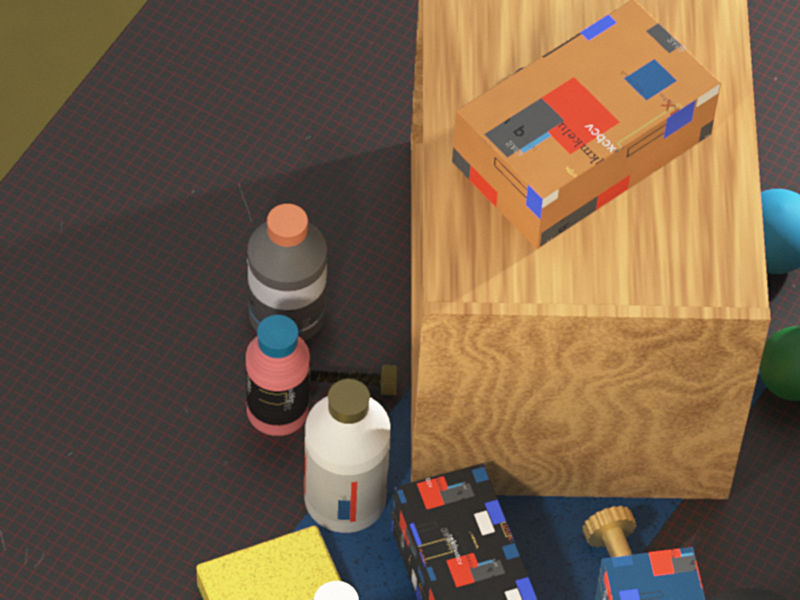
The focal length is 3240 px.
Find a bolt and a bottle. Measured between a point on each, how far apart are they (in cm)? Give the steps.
Bolt: at (381, 379), depth ≈ 247.7 cm
Bottle: at (277, 377), depth ≈ 240.0 cm
Offset across the image ≈ 7.7 cm
Depth offset = 247.7 - 240.0 = 7.7 cm
Distance = sqrt(offset across the image^2 + depth offset^2) = sqrt(7.7^2 + 7.7^2) = 10.9 cm
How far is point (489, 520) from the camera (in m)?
2.354
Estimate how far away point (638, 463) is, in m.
2.403
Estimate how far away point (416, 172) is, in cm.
259.1
